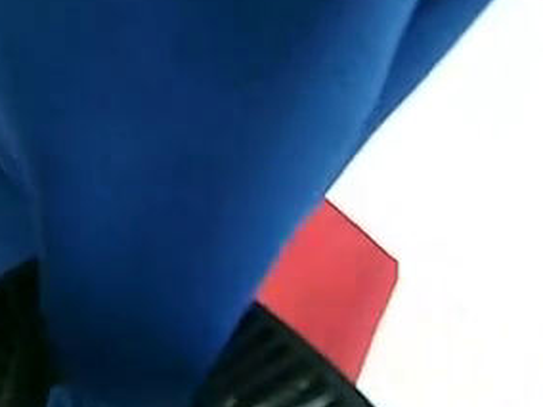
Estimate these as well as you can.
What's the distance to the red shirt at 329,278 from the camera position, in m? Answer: approximately 0.331 meters
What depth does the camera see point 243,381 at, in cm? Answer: approximately 10.4 centimeters
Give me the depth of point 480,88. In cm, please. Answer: approximately 49.9 centimeters
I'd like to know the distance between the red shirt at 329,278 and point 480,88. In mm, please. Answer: approximately 214 millimeters
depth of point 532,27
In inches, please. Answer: approximately 20.9 inches
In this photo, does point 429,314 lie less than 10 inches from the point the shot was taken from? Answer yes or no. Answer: no
